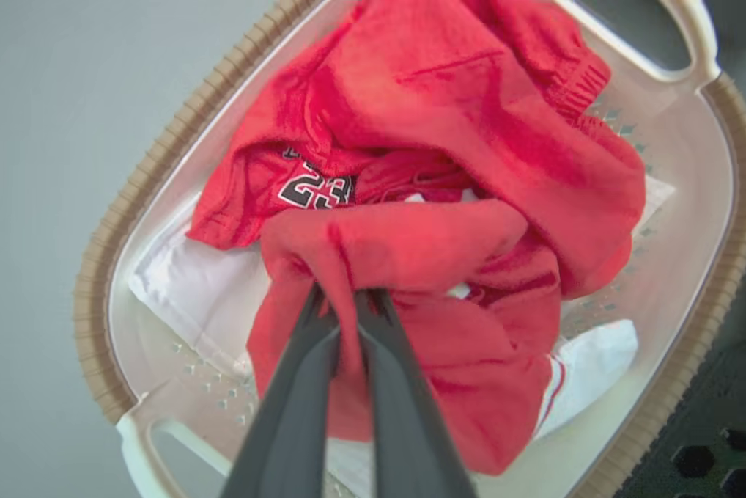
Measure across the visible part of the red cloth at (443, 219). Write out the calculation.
Real size ≈ 19.1 cm
Edge pixels: (247, 112), (582, 295)
Apparent size = √((582 - 247)² + (295 - 112)²) = 382 px
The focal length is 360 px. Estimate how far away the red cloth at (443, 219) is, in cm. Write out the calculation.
Depth = focal length · real size / apparent size = 360 · 19.1 / 382 = 18.0 cm
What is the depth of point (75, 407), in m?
0.292
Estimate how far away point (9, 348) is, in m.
0.295
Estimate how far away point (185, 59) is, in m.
0.324
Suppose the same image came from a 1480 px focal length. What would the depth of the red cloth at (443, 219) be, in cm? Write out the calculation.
Depth = focal length · real size / apparent size = 1480 · 19.1 / 382 = 74.0 cm
